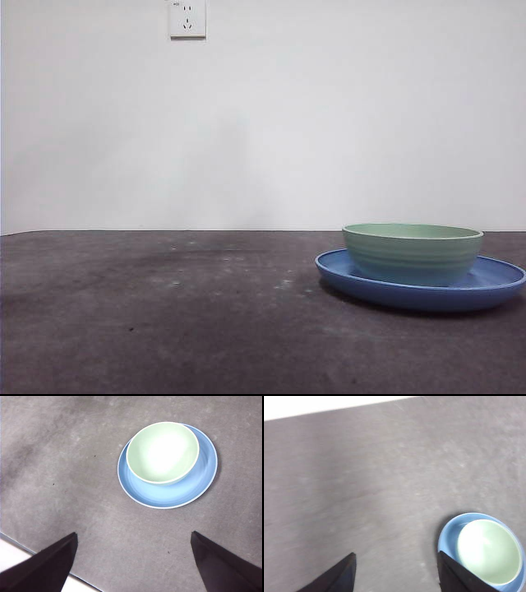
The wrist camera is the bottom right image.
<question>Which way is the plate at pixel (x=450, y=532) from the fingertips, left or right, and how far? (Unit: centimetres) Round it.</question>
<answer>Right: 12 centimetres.</answer>
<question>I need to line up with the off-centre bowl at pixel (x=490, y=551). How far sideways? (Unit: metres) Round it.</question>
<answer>Right: 0.21 metres.</answer>
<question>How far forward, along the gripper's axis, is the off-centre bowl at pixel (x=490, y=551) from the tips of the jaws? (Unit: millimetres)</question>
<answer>Approximately 320 millimetres.</answer>
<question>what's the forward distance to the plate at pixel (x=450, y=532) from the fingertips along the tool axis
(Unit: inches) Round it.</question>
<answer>Approximately 13 inches.</answer>
